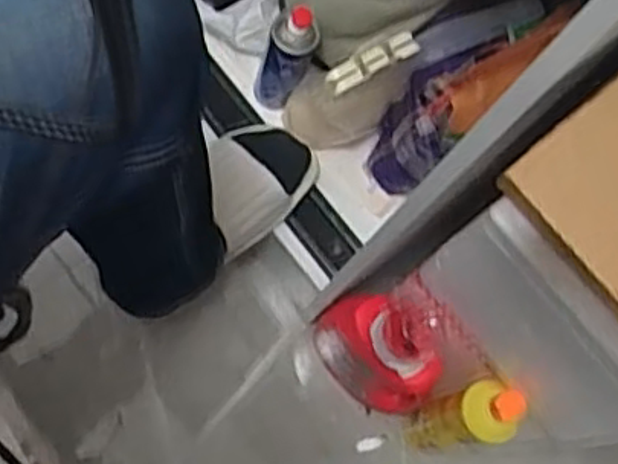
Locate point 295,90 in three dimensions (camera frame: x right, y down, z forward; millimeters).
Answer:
(-16, -156, 957)

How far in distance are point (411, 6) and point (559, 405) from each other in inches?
15.79

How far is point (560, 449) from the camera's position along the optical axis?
107.4cm

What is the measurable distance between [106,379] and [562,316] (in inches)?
22.09

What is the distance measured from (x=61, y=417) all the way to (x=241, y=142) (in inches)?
14.57

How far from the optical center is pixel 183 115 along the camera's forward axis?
19.64 inches

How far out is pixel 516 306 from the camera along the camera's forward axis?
0.73 m

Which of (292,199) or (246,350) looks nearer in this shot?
(292,199)

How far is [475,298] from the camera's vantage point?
76.4 cm

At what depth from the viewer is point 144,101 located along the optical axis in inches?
18.36

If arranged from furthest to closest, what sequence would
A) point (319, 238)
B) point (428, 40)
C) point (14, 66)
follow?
point (319, 238)
point (428, 40)
point (14, 66)

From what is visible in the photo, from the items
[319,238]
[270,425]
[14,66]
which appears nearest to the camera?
[14,66]

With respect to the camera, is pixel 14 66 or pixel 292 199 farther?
pixel 292 199

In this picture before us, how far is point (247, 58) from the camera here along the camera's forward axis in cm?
100.6

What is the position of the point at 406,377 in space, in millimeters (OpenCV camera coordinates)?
(95, 144, 872)

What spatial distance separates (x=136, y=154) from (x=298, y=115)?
0.49 metres

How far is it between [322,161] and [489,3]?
0.866ft

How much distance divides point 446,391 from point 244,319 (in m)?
0.26

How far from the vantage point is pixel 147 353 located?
1033 mm

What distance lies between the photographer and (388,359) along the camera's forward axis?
86.8 centimetres

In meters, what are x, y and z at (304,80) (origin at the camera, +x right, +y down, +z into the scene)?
(-0.006, -0.167, 0.955)

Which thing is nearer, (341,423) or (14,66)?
(14,66)

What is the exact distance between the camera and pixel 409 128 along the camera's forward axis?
0.90 metres
